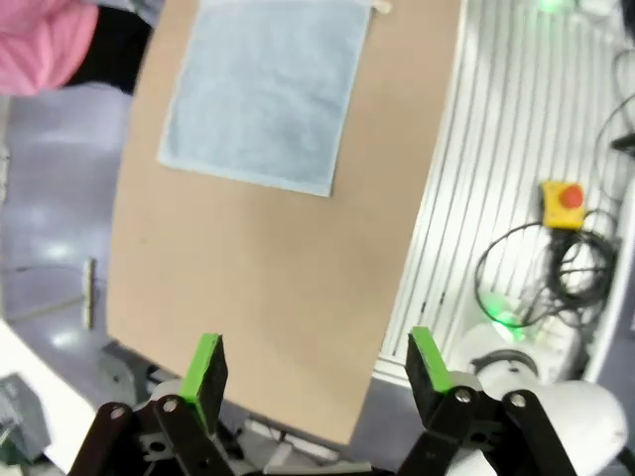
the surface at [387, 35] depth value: 0.49 meters.
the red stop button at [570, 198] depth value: 0.47 meters.
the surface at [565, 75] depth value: 0.52 meters.
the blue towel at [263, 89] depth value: 0.56 meters.
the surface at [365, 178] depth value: 0.53 meters.
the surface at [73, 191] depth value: 1.94 meters.
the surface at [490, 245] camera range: 0.61 meters.
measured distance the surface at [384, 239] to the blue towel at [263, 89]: 0.32 meters.
